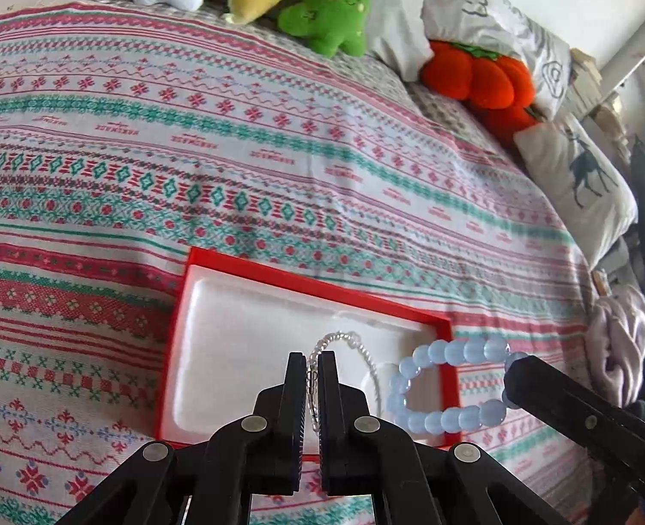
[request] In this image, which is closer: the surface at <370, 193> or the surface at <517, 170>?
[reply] The surface at <370, 193>.
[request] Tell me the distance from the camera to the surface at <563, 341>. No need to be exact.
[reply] 403 millimetres.
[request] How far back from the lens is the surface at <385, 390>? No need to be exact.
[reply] 183 millimetres.
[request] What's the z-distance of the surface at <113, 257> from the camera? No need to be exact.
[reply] 160 millimetres.
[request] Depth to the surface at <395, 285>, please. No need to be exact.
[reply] 262 millimetres.
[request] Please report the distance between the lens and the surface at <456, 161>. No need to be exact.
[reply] 415 millimetres.
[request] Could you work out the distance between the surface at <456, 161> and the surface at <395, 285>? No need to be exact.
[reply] 263 millimetres.
